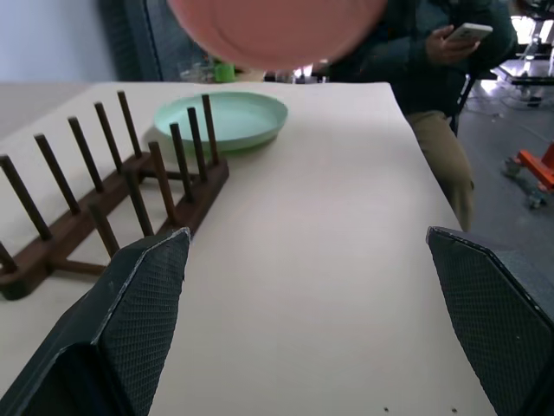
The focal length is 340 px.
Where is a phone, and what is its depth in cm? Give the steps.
Location: (469, 32)
Opposite edges: (452, 32), (492, 30)
Size in pixels = √((492 − 452)² + (32 − 30)²) = 40 px
Real size ≈ 8.7 cm
Depth = focal length × real size ÷ size in pixels = 340 × 8.7 ÷ 40 = 73.9 cm
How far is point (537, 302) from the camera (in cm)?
6.1
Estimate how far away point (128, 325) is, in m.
0.07
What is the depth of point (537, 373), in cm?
6.0
